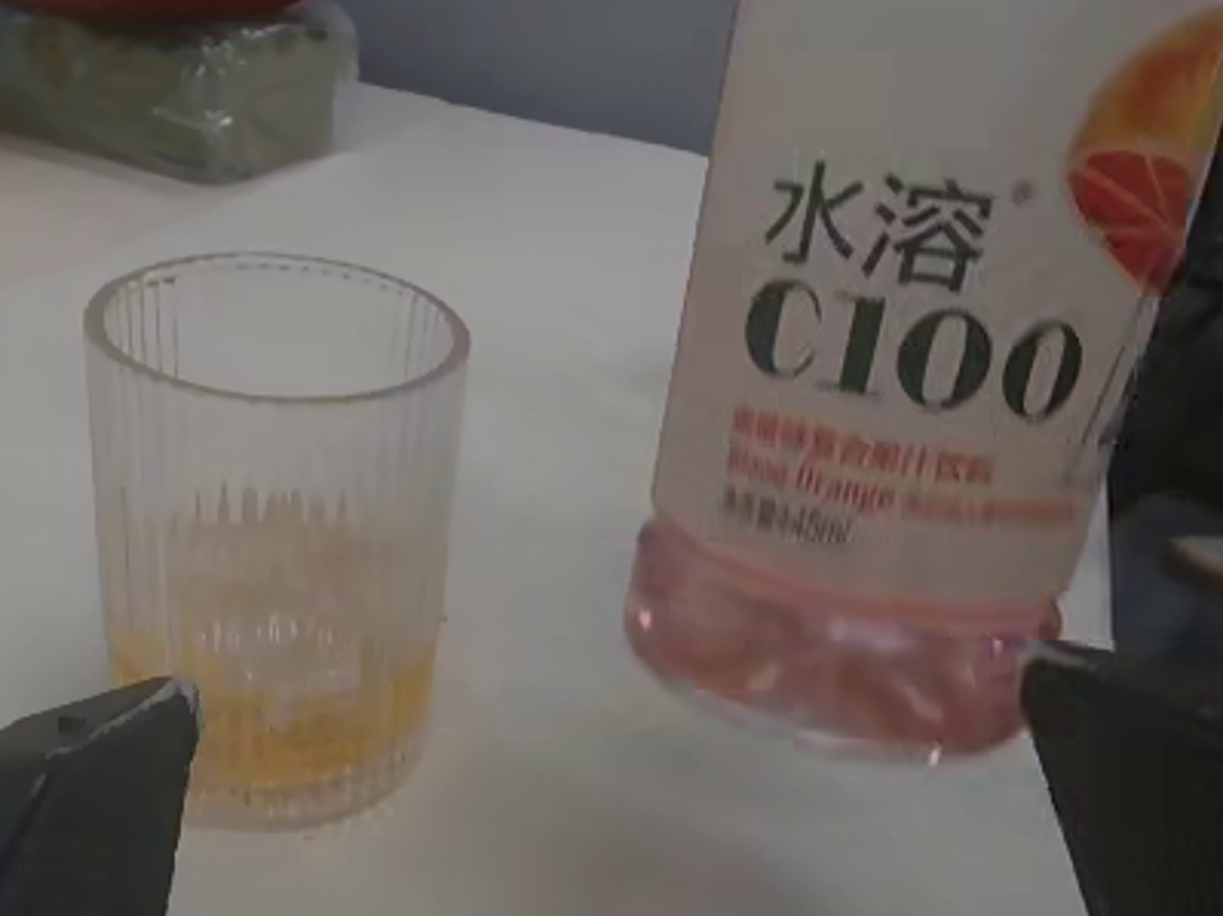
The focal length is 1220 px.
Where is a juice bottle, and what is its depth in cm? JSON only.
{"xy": [979, 78], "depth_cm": 13.6}
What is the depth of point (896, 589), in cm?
16.3
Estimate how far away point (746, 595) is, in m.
0.173
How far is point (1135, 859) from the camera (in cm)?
8.3
